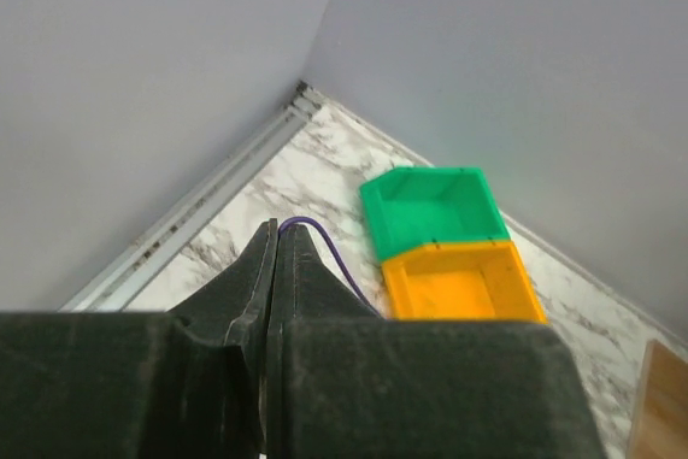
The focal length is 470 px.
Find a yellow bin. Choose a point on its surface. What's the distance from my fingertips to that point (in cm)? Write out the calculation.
Where the fingertips would meet: at (285, 235), depth ~ 14.9 cm
Yellow bin: at (475, 281), depth ~ 68.1 cm
Ahead = object depth - fingertip depth = 68.1 - 14.9 = 53.2 cm
Right of the fingertips ~ 25.2 cm
Down from the fingertips ~ 13.4 cm
Straight-line distance = sqrt(ahead**2 + right**2 + down**2) = sqrt(53.2**2 + 25.2**2 + 13.4**2) = 60.4 cm
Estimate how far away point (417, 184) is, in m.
0.695
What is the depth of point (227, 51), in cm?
52.4
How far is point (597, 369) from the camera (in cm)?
65.9
